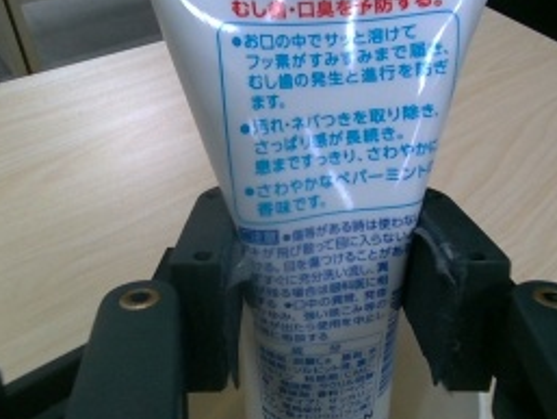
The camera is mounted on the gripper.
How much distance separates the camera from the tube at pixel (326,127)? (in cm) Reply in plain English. About 7.8 centimetres.
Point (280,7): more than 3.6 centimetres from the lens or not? yes
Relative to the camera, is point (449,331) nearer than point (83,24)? yes
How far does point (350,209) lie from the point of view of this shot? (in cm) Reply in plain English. 8.2 centimetres.
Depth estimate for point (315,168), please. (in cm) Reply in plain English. It's about 7.9 centimetres away.
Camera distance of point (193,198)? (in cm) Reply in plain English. Roughly 26.7 centimetres from the viewpoint.
